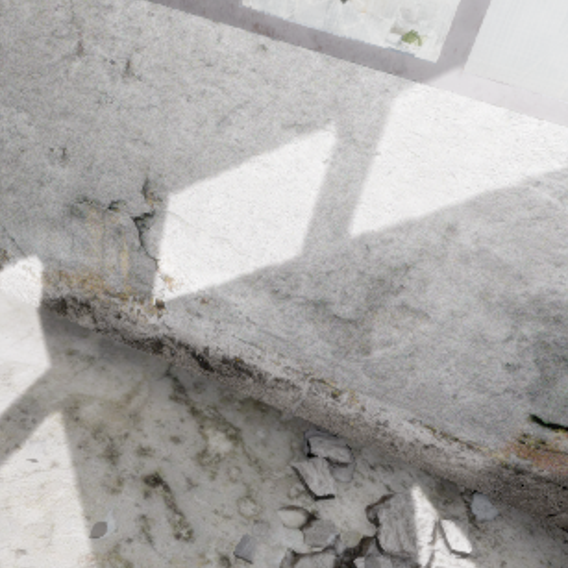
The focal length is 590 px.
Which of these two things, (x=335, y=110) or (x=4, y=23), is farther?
(x=4, y=23)

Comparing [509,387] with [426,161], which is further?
[509,387]

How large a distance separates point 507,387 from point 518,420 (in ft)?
0.91

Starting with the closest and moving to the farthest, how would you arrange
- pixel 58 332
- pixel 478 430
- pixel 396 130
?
pixel 396 130
pixel 478 430
pixel 58 332

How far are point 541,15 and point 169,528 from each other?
24.3 m

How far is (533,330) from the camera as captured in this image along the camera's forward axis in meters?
3.75

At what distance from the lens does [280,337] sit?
14.1ft

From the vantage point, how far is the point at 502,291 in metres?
3.68

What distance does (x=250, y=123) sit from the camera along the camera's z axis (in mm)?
3600

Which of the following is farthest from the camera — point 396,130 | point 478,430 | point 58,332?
point 58,332

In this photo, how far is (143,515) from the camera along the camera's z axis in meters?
3.59

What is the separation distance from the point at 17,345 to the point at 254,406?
6.16 ft

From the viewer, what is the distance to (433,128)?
3.33m

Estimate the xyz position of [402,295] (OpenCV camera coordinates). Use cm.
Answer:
(75, 6, 388)

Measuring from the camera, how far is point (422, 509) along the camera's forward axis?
4190mm

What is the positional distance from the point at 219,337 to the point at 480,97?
2.44m

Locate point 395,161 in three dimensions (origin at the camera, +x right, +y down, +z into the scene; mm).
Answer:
(640, -721, 3477)

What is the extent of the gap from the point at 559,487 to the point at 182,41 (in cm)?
387

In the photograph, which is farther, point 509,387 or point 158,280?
point 158,280

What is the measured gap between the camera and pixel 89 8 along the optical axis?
3.53m

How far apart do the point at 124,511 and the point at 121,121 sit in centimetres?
247

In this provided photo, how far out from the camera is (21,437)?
3.80 m

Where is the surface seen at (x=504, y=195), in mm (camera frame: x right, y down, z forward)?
(1234, -509, 3405)
